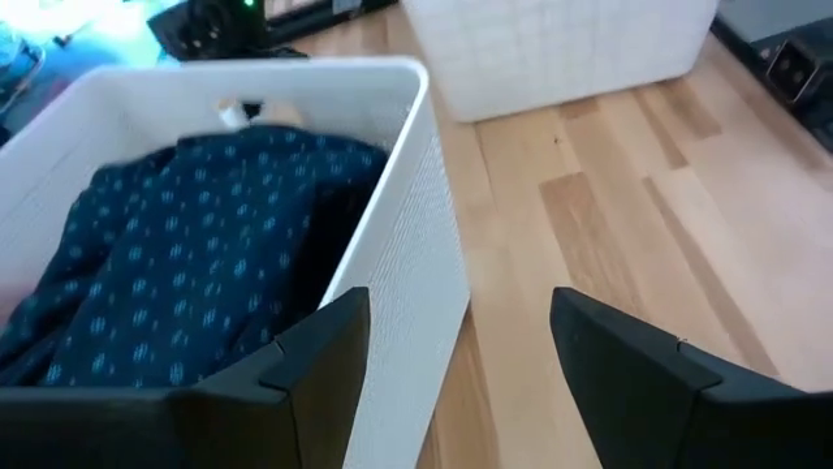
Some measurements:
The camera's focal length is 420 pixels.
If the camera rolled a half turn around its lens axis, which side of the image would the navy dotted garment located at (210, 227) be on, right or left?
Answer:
right
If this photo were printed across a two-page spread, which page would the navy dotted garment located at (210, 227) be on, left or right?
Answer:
left
